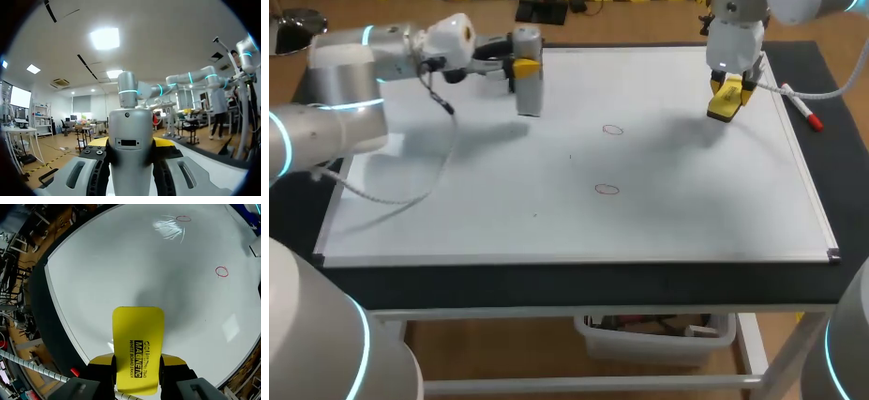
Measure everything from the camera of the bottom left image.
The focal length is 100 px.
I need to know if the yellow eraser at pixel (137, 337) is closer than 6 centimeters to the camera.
No.
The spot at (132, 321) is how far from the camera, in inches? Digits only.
3.5
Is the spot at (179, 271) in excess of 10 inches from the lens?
No.
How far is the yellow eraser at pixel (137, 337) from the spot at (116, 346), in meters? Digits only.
0.022
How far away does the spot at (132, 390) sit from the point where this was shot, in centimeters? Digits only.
8.2
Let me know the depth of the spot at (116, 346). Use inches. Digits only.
3.5
